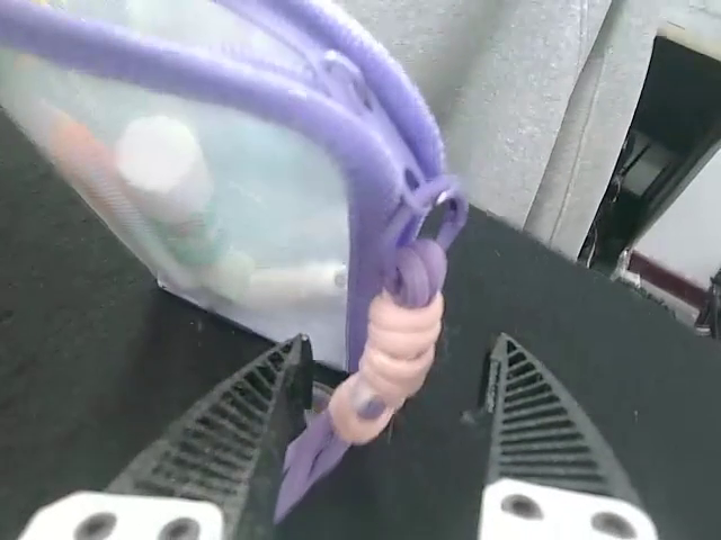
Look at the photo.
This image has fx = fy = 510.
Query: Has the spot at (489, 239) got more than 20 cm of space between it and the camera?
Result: yep
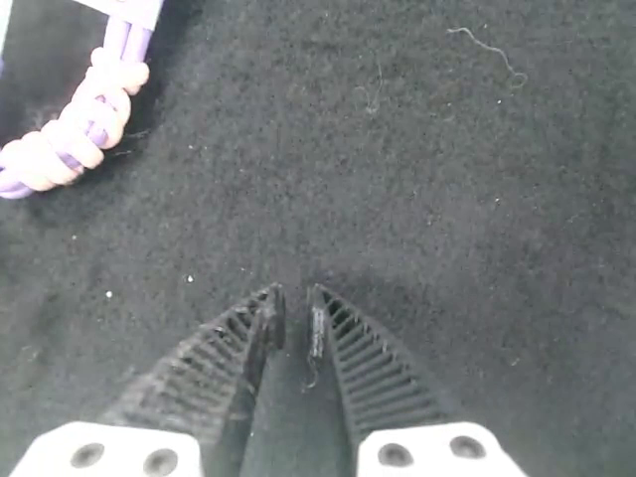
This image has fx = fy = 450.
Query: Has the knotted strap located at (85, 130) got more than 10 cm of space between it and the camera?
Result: yep
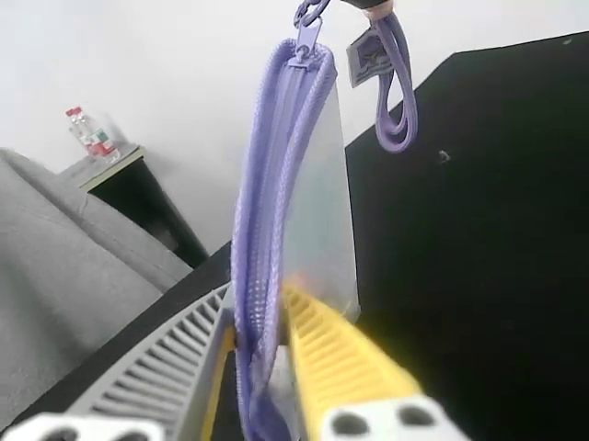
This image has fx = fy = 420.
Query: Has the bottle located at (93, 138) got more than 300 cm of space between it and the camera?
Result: nope
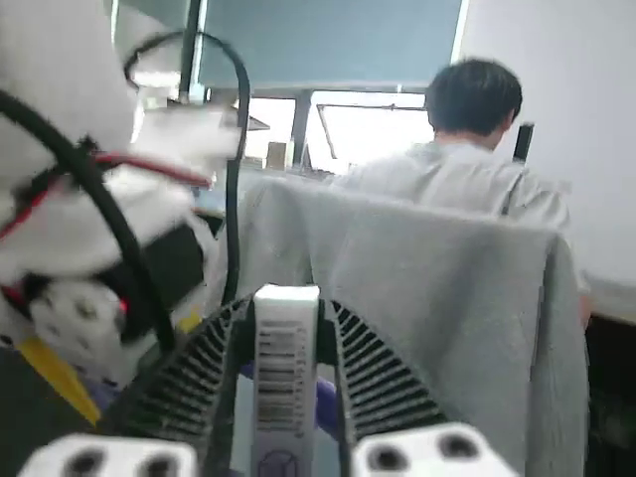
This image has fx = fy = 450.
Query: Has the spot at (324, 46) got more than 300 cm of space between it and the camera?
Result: nope
